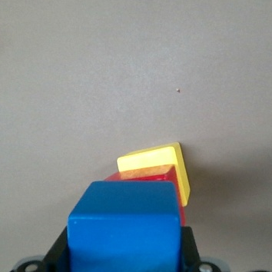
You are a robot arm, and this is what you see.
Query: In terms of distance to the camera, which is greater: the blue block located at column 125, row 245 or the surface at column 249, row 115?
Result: surface at column 249, row 115
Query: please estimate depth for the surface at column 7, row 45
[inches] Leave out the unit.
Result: 12.4
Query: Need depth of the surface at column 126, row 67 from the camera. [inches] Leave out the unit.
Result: 11.4
